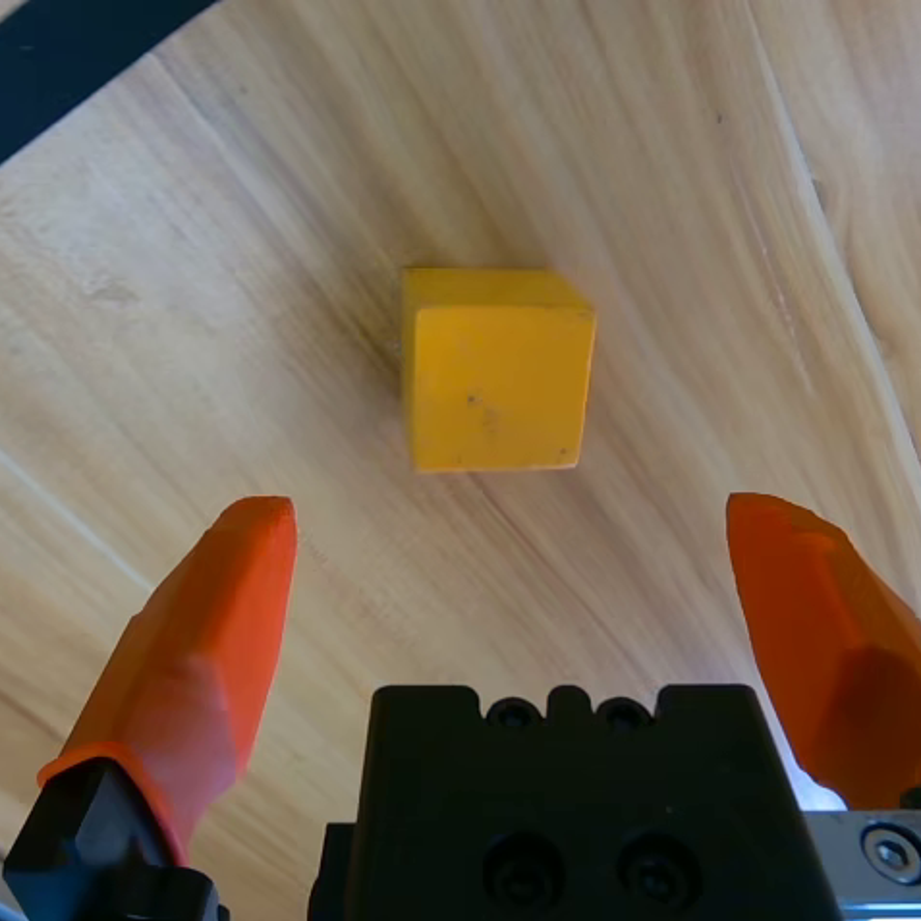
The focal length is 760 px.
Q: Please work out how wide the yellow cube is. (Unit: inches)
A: 1.7 inches
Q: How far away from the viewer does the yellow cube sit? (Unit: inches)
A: 6.5 inches
